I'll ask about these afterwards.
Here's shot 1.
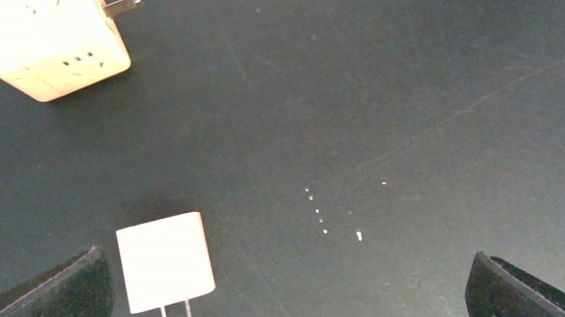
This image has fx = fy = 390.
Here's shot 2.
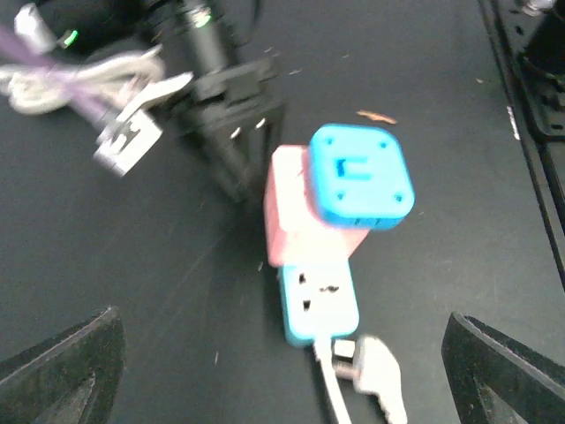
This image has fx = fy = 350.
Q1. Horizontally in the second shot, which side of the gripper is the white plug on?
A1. Right.

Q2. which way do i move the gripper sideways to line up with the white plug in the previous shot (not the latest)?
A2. Left.

